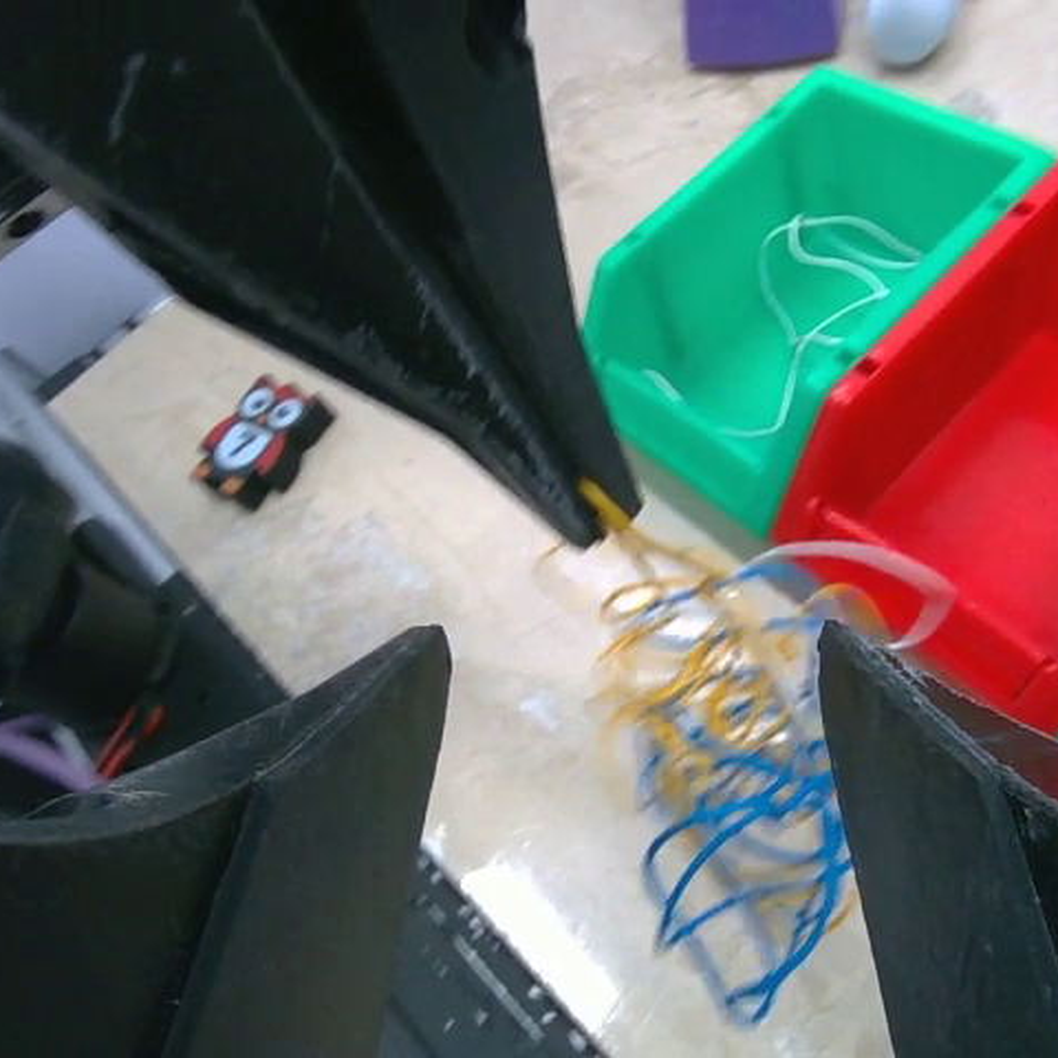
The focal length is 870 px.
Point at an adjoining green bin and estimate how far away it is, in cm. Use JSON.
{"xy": [691, 347], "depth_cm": 41.4}
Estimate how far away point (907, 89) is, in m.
0.479
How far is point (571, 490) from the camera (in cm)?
13.0
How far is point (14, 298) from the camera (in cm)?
55.1
